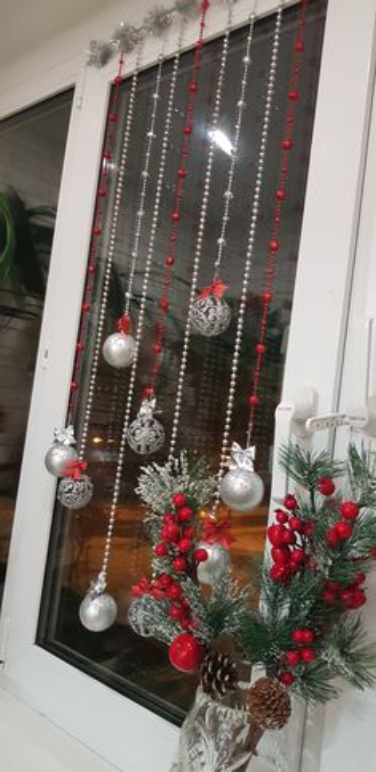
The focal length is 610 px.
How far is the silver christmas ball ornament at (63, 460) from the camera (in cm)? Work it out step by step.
Endpoints: (74, 446), (51, 475)
Physical size: about 6.7 cm
Size in the image = sqrt((74 - 51)^2 + (475 - 446)^2) = 37 px
Depth = focal length * physical size / size in the image = 610 * 6.7 / 37 = 110.5 cm
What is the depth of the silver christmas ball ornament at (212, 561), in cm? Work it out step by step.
Endpoints: (213, 542), (212, 585)
Physical size: about 5.9 cm
Size in the image = sqrt((213 - 212)^2 + (585 - 542)^2) = 43 px
Depth = focal length * physical size / size in the image = 610 * 5.9 / 43 = 83.7 cm
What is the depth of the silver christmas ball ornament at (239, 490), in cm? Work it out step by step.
Endpoints: (220, 490), (264, 490)
Physical size: about 6.1 cm
Size in the image = 264 - 220 = 44 px
Depth = focal length * physical size / size in the image = 610 * 6.1 / 44 = 84.6 cm
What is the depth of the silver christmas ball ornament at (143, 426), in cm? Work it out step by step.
Endpoints: (145, 398), (145, 456)
Physical size: about 9.6 cm
Size in the image = 456 - 398 = 58 px
Depth = focal length * physical size / size in the image = 610 * 9.6 / 58 = 101.0 cm
